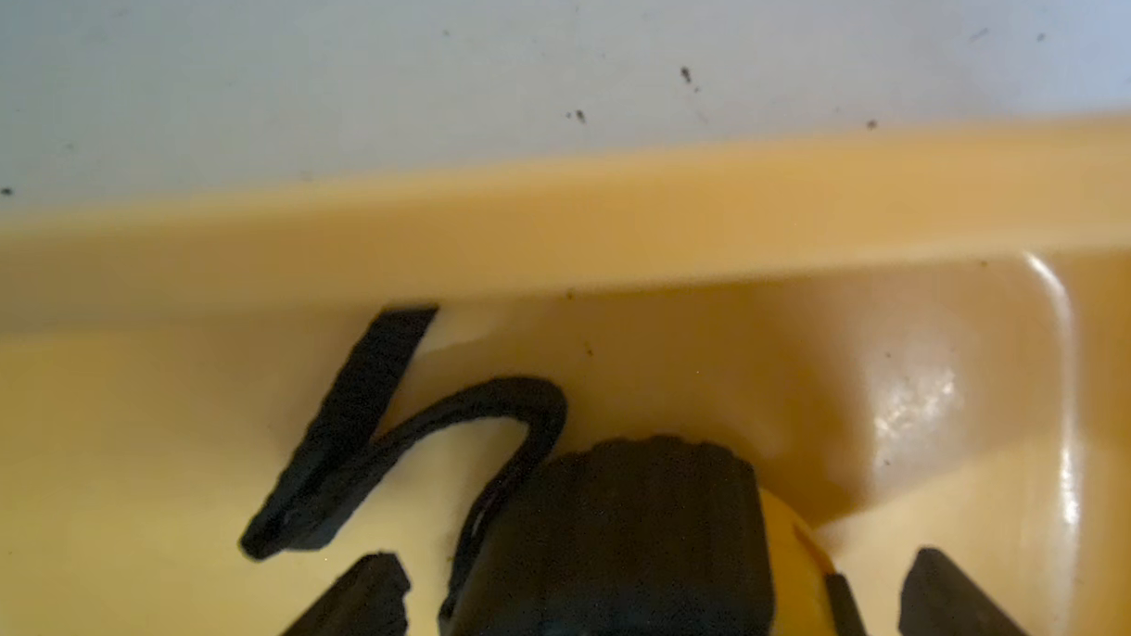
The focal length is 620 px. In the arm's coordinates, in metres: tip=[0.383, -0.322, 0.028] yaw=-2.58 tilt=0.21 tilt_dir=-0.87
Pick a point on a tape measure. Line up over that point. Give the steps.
Tape measure: at (641, 624)
Spot straight below the gripper: (654, 581)
Gap right in the picture ≈ -0.001 m
Gap up in the picture ≈ 0.014 m (measured in the arm's xy plane; from this camera angle, the point appears below the landing spot)
Picture right, in the arm's axes = (cos(yaw), sin(yaw)) = (cos(-2.58), sin(-2.58)) = (-0.846, -0.533)
Picture up, in the arm's axes = (-sin(yaw), cos(yaw)) = (0.533, -0.846)
Move = gap right × picture right + gap up × picture up = -0.001 × (-0.846, -0.533) + 0.014 × (0.533, -0.846) = (0.008, -0.011) m
New position = tip + move = (0.383, -0.322) + (0.008, -0.011) = (0.391, -0.333) m
Length of the move = √(0.008² + (-0.011)²) = 0.014 m
Lined up already (within 0.02 m)? 0.014 < 0.02, so yes
